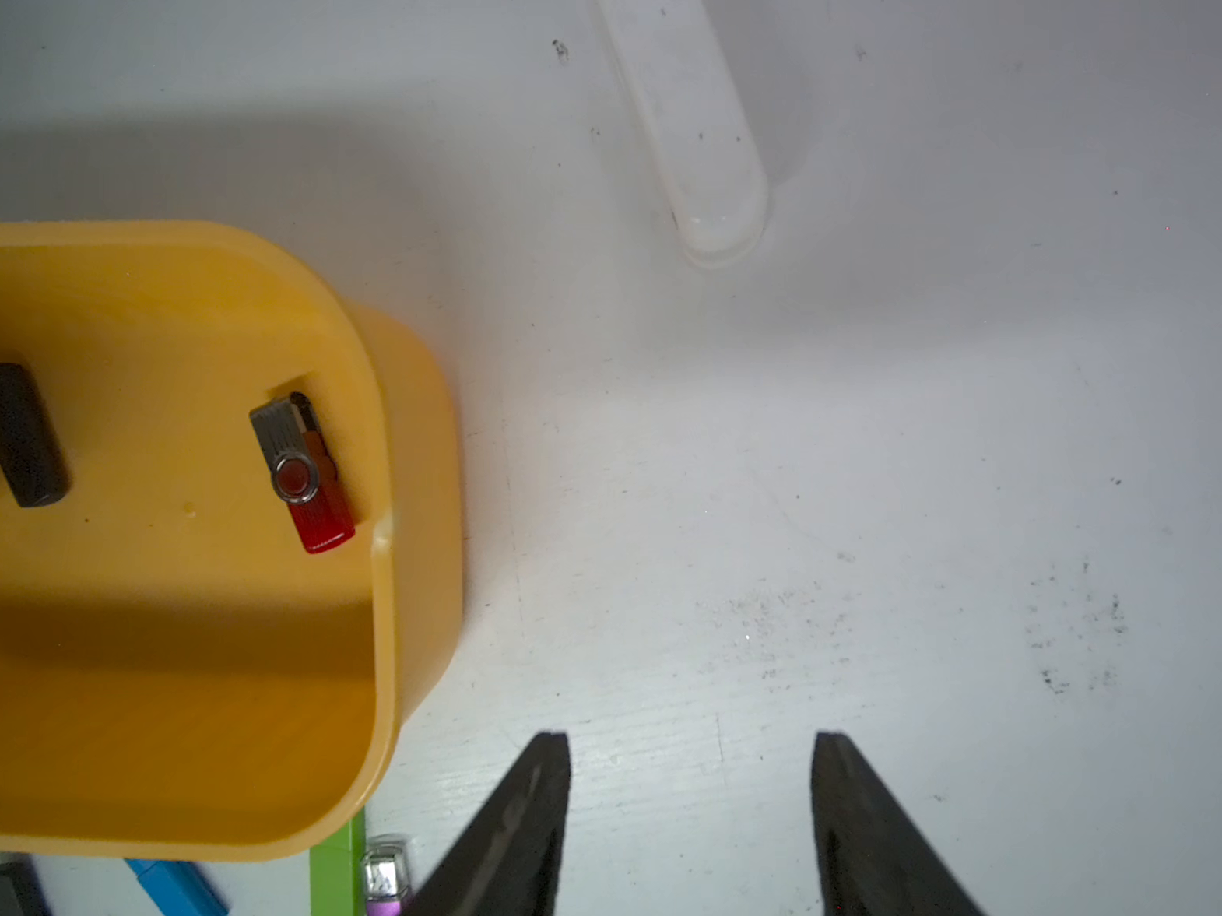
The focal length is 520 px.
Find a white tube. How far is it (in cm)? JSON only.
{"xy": [687, 137], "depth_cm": 15.0}
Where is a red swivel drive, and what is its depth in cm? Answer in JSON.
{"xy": [301, 468], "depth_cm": 18.9}
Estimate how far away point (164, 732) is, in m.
0.189
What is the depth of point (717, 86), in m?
0.149
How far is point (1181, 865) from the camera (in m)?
0.199
